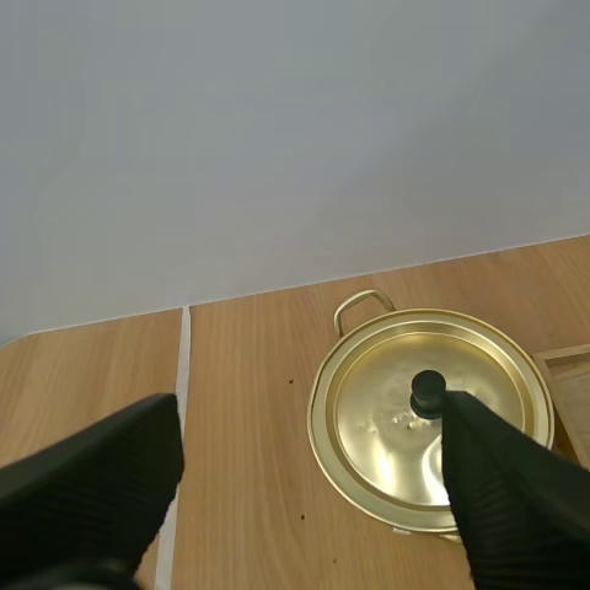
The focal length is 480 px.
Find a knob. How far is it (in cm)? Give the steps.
Pixel: (427, 391)
Edge pixels: (425, 418), (430, 370)
Size in the image = sqrt((430 - 425)**2 + (418 - 370)**2) = 48 px
Real size ~ 3.4 cm
Distance = focal length * real size / size in the image = 480 * 3.4 / 48 = 34.0 cm
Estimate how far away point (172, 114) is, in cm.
35.9
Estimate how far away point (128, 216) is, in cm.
42.3
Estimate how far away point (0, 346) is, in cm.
52.2
